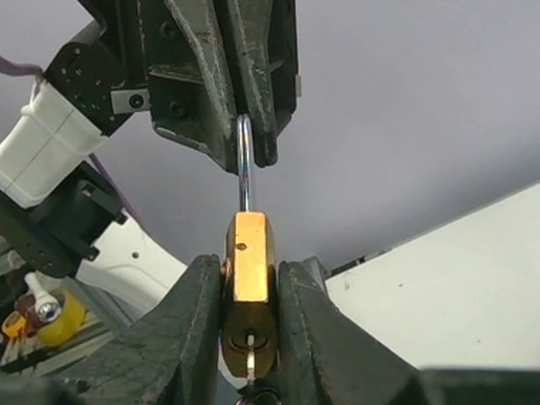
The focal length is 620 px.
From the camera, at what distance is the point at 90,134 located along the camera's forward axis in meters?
0.42

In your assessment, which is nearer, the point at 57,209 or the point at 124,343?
the point at 124,343

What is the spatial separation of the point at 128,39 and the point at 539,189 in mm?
689

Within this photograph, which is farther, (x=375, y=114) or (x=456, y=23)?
(x=375, y=114)

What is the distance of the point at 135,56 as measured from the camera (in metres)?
0.26

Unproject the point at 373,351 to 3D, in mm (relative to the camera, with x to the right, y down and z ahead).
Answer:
(15, 21, 88)

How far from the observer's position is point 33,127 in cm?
44.5

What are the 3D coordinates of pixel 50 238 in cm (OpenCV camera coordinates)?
(-19.4, 3.1, 54.1)

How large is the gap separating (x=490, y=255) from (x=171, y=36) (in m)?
0.62

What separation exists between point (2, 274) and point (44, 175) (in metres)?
0.98

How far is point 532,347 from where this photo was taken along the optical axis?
641mm

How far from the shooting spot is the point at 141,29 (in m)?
0.24

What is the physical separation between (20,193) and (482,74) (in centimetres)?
56.5

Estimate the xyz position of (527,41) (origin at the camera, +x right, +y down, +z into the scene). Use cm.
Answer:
(31.7, -19.8, 75.9)

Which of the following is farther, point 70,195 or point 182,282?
point 70,195

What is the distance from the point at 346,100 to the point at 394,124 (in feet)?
0.25

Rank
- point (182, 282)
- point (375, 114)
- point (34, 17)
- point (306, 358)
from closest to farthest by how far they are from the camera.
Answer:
point (306, 358) < point (182, 282) < point (34, 17) < point (375, 114)

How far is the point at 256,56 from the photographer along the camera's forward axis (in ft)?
0.64

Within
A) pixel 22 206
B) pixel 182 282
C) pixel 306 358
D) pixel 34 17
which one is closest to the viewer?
pixel 306 358

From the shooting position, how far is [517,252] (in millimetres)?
743

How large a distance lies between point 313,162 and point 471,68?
23.1 cm

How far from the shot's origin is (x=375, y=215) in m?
0.88

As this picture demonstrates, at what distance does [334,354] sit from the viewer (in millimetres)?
87
